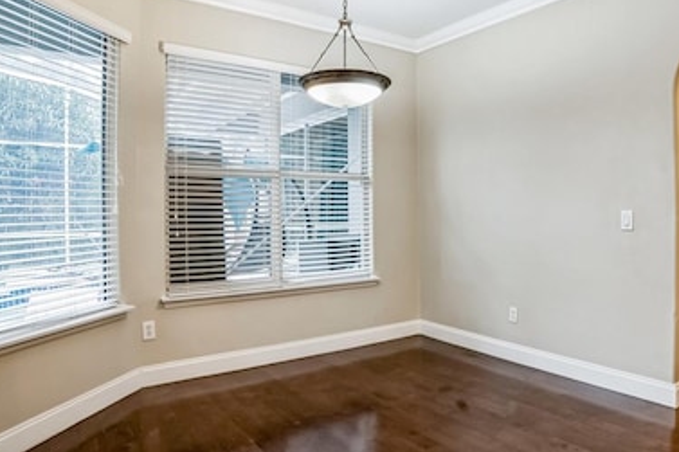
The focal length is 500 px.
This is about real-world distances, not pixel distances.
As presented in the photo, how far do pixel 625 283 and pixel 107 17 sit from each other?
3.75 metres

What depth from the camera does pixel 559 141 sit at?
11.6 ft

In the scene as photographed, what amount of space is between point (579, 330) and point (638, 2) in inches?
88.9

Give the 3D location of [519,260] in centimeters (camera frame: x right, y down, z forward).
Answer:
(145, 27, 389)

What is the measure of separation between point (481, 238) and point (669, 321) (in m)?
1.58

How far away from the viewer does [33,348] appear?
113 inches

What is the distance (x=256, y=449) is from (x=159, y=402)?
0.99 metres

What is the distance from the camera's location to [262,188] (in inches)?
160

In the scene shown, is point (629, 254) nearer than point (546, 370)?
Yes

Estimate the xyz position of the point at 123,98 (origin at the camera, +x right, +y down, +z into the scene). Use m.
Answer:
(-1.39, -0.85, 3.42)

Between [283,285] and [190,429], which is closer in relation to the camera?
[190,429]

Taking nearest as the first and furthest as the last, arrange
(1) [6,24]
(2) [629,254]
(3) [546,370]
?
1. (1) [6,24]
2. (2) [629,254]
3. (3) [546,370]

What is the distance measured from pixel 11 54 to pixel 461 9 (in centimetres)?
308

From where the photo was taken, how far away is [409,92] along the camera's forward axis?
4760 mm

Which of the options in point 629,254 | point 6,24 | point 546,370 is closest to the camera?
point 6,24

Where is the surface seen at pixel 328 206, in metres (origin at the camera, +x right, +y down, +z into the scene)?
(-0.07, -0.18, 4.40)

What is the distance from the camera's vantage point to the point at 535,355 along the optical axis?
3.78m

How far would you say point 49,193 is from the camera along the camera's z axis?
294 centimetres

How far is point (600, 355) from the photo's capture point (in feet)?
11.0

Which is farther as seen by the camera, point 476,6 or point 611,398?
point 476,6

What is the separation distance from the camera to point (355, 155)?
453 cm

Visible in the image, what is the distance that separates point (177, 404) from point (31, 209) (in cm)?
146

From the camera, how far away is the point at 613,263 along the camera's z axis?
323 cm
